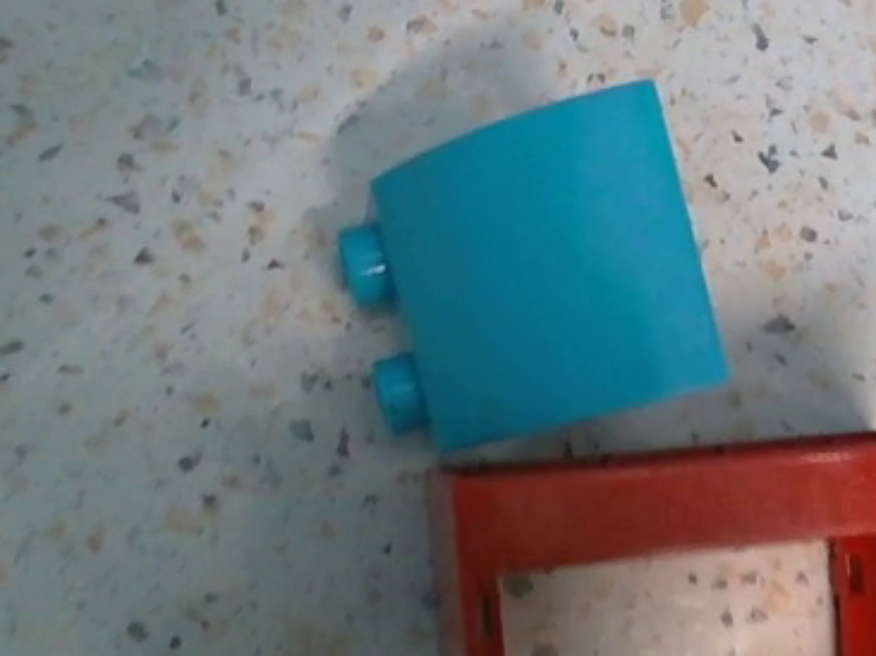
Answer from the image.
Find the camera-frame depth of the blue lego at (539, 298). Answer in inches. 3.7 inches
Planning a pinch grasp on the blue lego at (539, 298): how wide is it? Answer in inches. 1.3 inches
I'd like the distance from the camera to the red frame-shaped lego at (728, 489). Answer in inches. 3.7 inches
